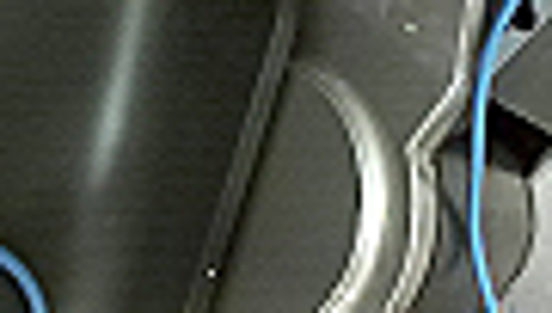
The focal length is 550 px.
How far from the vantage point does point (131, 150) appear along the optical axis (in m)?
0.20

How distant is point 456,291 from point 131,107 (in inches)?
5.71

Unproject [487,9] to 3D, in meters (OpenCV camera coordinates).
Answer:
(0.069, -0.048, 0.180)

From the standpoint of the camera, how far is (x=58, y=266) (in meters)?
0.19

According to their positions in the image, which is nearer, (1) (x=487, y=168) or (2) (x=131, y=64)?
(2) (x=131, y=64)

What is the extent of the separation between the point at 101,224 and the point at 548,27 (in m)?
0.17

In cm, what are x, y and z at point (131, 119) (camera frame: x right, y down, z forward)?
(-5.2, -1.3, 19.6)

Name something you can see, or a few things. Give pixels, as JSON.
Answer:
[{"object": "blue cable", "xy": [481, 150]}]

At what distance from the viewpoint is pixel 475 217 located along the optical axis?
0.20 m

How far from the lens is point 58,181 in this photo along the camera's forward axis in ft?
0.60

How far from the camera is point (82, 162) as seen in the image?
189mm

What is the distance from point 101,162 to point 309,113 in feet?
0.25

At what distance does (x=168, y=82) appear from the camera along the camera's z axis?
0.20 meters

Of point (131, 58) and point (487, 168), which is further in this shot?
point (487, 168)

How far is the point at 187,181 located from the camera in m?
0.20

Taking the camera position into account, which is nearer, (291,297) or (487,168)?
(291,297)

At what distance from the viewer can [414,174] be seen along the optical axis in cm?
17.7

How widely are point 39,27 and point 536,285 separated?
4.199ft
